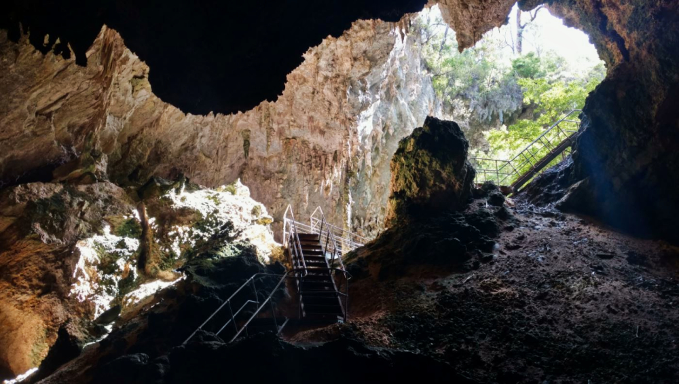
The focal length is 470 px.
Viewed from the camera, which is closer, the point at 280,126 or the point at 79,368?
the point at 79,368

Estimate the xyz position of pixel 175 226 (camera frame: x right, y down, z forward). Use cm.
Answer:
(-448, 95, 1286)

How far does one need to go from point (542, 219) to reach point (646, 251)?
108 inches

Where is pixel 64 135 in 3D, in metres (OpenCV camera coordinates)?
(-6.37, -1.31, 10.91)

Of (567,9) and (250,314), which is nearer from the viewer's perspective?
(250,314)

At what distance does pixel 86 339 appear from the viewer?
31.6 feet

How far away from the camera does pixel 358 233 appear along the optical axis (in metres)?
20.9

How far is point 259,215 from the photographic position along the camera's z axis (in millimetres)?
15172

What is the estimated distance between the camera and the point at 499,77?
1090 inches

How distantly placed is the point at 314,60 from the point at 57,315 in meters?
11.0

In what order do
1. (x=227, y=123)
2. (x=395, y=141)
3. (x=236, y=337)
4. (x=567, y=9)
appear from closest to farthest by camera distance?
(x=236, y=337), (x=567, y=9), (x=227, y=123), (x=395, y=141)

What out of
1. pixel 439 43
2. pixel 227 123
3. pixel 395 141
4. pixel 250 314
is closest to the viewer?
pixel 250 314

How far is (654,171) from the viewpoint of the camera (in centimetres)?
955

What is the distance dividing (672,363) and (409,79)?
62.1 feet

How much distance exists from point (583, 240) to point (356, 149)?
1041cm

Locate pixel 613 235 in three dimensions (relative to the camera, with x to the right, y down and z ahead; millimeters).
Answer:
(5746, 911, 9867)

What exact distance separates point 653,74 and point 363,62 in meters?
9.50

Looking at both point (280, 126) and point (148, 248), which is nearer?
point (148, 248)

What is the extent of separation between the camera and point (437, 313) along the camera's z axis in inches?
321

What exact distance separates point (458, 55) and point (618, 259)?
20.9 metres

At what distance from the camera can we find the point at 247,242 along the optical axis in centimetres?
1302

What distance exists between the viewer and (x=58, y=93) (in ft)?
31.7

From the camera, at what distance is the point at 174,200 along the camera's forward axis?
13281mm
